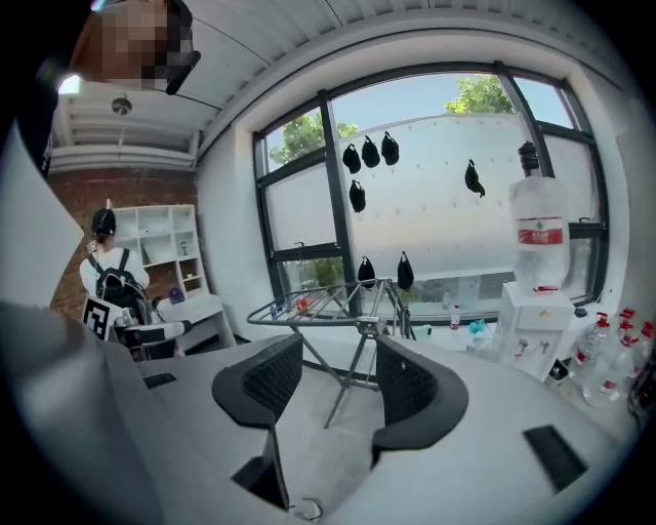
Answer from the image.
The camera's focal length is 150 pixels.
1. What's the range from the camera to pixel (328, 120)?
about 1039 mm
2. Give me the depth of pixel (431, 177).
about 936 mm
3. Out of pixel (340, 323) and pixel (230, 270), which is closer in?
pixel (340, 323)
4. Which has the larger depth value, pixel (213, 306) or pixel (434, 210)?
pixel (213, 306)
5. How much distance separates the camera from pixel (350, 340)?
about 1099 mm
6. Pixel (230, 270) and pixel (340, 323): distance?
about 1634 mm
